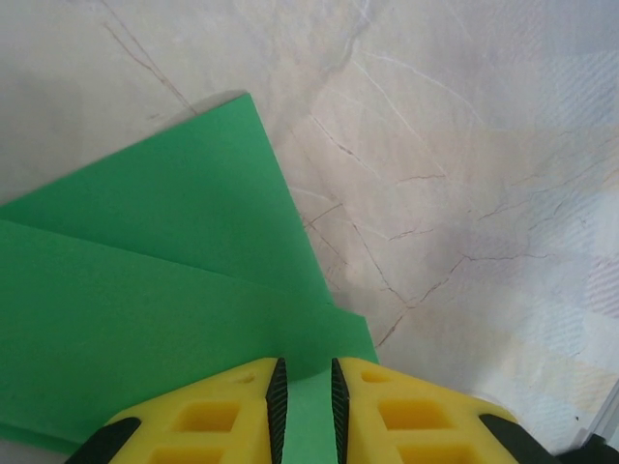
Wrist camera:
**Question:** The green paper at x=108, y=328, left or right of the fingertips, and how much (centimeters)?
**Answer:** 3.4 to the left

**Question:** Report the depth value at the green paper at x=108, y=328. Give it in centimeters. Leave out the unit.
**Answer:** 6.5

